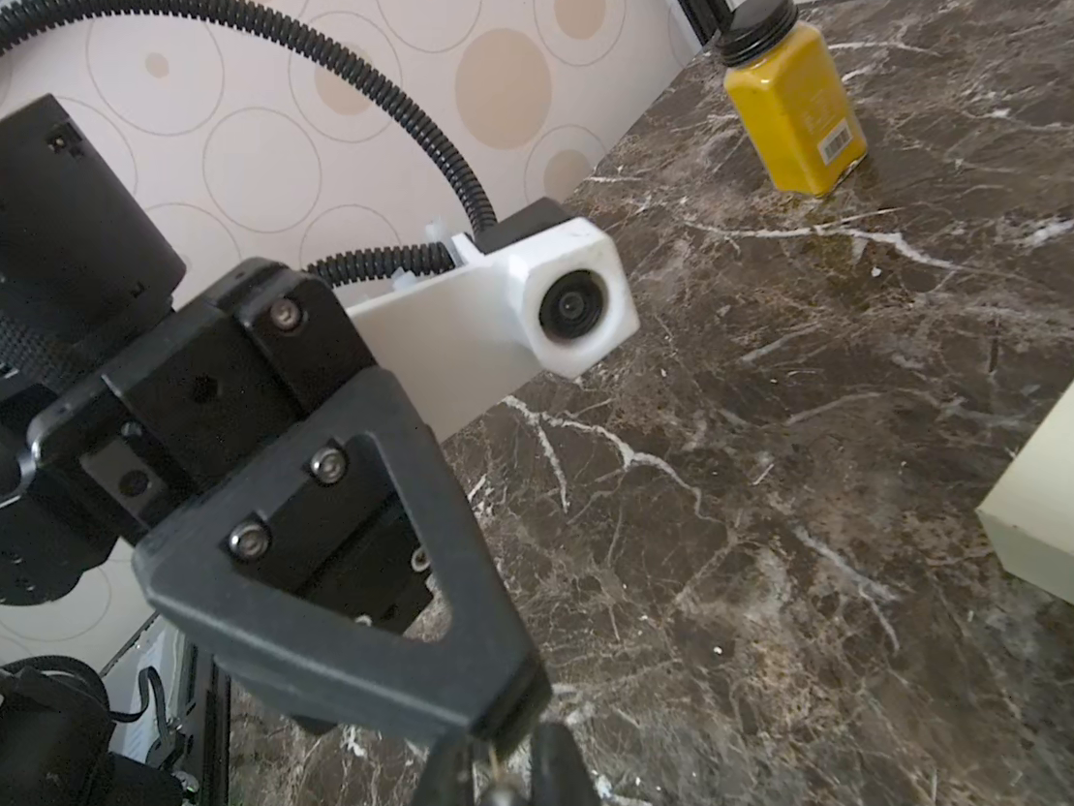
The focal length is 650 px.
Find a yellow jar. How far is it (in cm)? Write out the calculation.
Location: (784, 85)
Opposite edges: (744, 2), (834, 186)
Apparent size = sqrt((834 - 744)^2 + (186 - 2)^2) = 205 px
True size ≈ 11.1 cm
Depth = focal length * true size / apparent size = 650 * 11.1 / 205 = 35.2 cm
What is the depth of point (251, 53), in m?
0.574
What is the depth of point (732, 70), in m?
0.369
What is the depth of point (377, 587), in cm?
15.5
